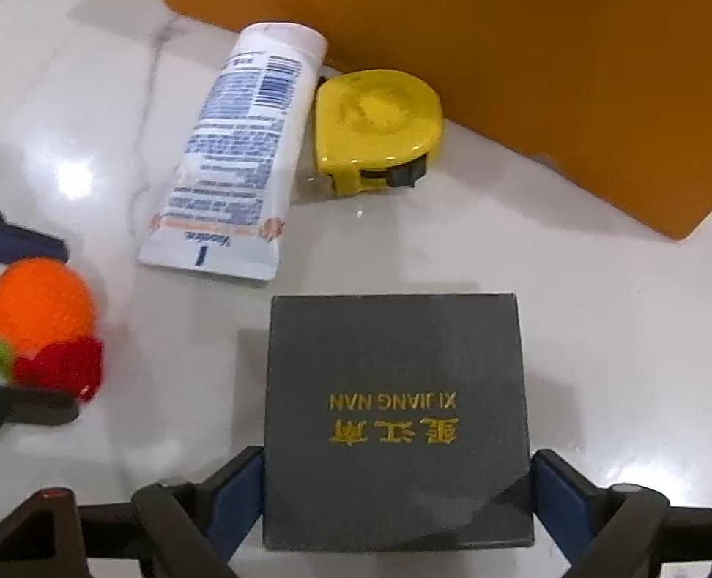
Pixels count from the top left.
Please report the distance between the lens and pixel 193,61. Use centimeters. 25.3
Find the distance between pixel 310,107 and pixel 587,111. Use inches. 4.3
